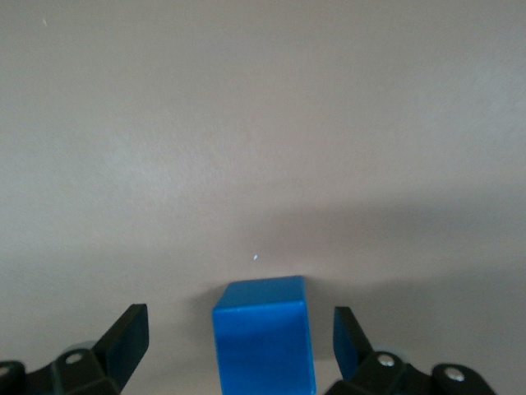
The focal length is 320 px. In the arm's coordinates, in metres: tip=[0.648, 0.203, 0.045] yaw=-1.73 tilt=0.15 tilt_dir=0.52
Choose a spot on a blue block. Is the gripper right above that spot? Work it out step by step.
Blue block: at (260, 317)
Going straight down, the gripper lands at: (244, 314)
Error right in the picture ≈ 0.008 m
Error up in the picture ≈ -0.002 m
Picture right, in the arm's axes = (cos(yaw), sin(yaw)) = (cos(-1.73), sin(-1.73)) = (-0.159, -0.987)
Picture up, in the arm's axes = (-sin(yaw), cos(yaw)) = (0.987, -0.159)
Move = error right × picture right + error up × picture up = 0.008 × (-0.159, -0.987) + (-0.002) × (0.987, -0.159) = (-0.003, -0.008) m
Target = tip + move = (0.648, 0.203) + (-0.003, -0.008) = (0.645, 0.195) m
Distance to move = √((-0.003)² + (-0.008)²) = 0.009 m
Lined up (within 0.02 m)? 0.009 < 0.02, so yes
